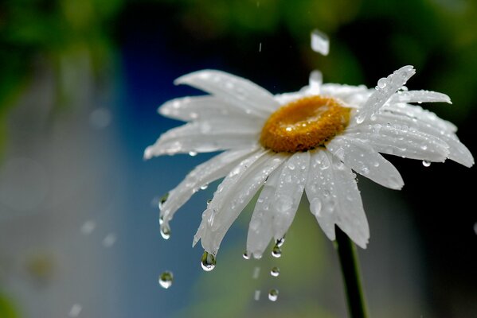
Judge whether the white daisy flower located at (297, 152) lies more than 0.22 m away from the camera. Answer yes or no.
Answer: No.
